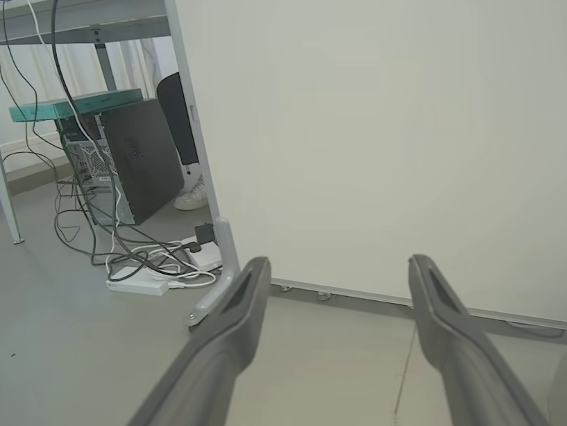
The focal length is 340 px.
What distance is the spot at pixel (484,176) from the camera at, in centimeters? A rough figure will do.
approximately 57 centimeters
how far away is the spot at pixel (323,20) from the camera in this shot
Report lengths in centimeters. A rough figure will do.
approximately 57 centimeters
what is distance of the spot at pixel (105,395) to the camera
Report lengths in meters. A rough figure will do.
approximately 0.73 meters
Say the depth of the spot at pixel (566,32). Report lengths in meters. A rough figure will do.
approximately 0.43 meters
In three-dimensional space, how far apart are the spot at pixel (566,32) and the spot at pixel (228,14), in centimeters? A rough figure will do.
approximately 55 centimeters
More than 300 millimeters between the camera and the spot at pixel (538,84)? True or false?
true
